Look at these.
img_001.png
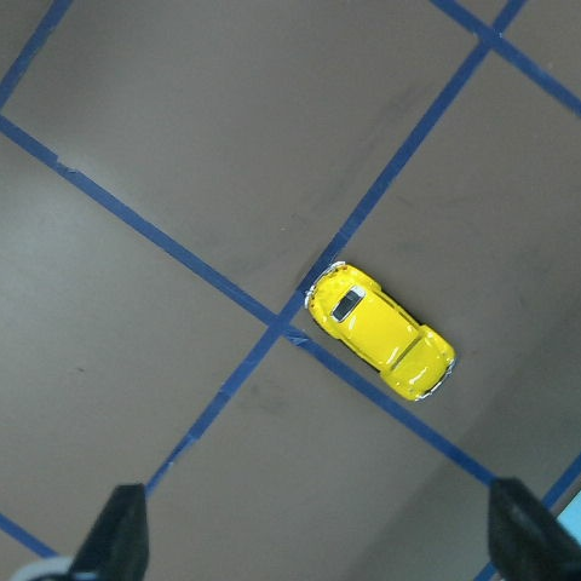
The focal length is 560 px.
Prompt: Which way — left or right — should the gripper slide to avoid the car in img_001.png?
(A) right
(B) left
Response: B

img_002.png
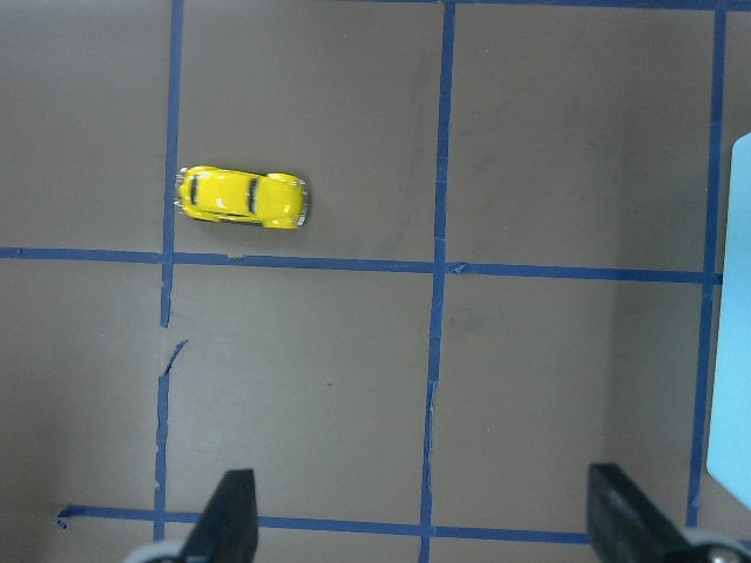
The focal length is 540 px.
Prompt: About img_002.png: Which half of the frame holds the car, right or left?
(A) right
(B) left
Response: B

